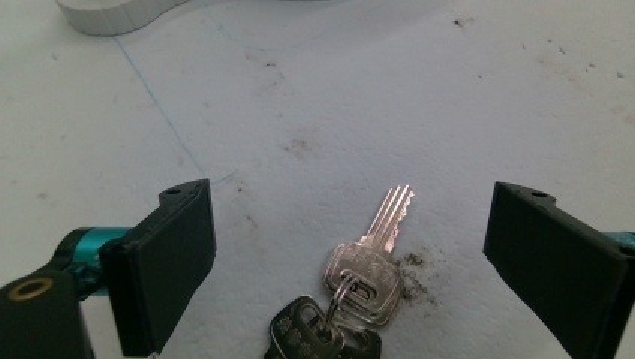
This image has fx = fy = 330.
Is point (x=511, y=277) at less than 5 inches from the camera?
Yep
Determine whether point (x=99, y=193) is positioned at a distance of less than 14 inches from the camera.
Yep
Tell me which of point (x=217, y=228) and point (x=75, y=118) sits nearer to the lens. Reply in plain English.
Point (x=217, y=228) is the nearer one.
